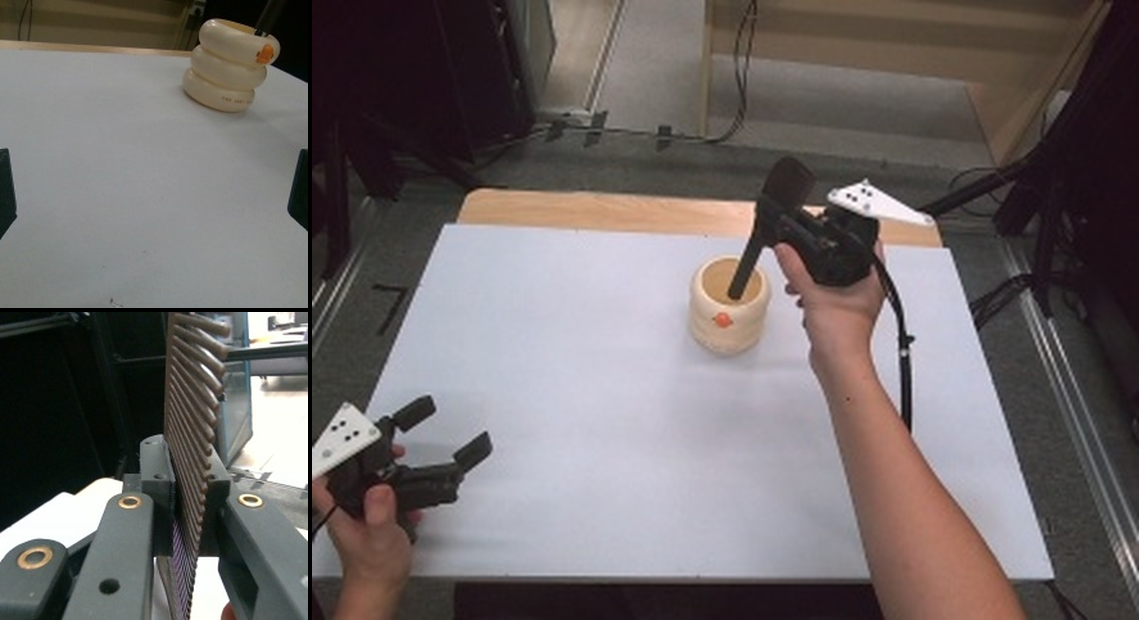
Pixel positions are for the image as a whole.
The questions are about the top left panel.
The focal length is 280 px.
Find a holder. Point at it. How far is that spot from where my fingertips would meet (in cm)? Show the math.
Where the fingertips would meet: pixel (146, 159), depth: about 11.2 cm
Holder: pixel (227, 63), depth: about 34.2 cm
Forward = object depth - fingertip depth = 34.2 - 11.2 = 23.0 cm
Right of the fingertips: about 12.0 cm
Down from the fingertips: about -11.4 cm
Total distance = sqrt(forward^2 + right^2 + down^2) = sqrt(23.0^2 + 12.0^2 + (-11.4)^2) = 28.3 cm
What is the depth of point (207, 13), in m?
1.535
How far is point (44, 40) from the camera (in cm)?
152.4
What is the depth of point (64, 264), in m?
0.154
